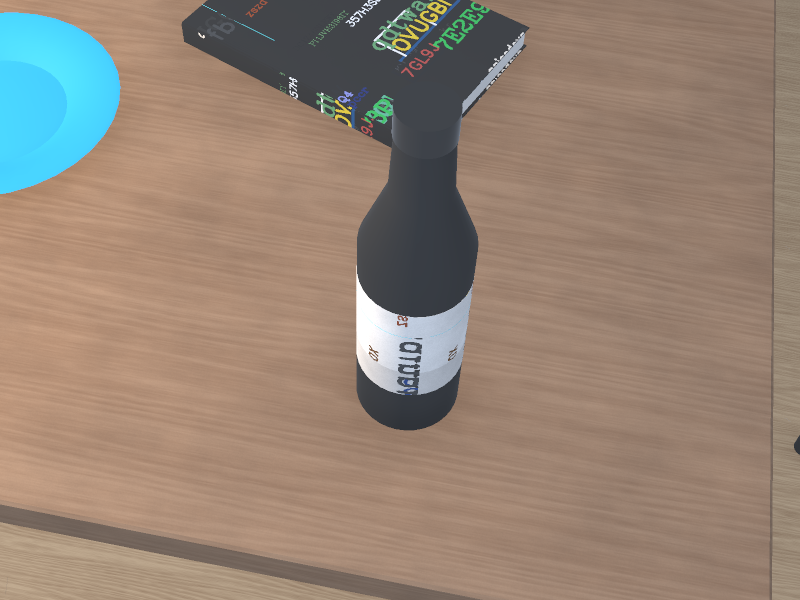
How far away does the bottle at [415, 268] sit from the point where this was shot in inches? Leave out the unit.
21.6
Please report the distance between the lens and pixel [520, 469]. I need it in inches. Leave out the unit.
25.8
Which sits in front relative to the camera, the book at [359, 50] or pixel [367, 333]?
pixel [367, 333]
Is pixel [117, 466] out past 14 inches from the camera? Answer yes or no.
Yes.
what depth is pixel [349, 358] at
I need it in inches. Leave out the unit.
27.4
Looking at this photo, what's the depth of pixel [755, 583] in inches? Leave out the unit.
24.5
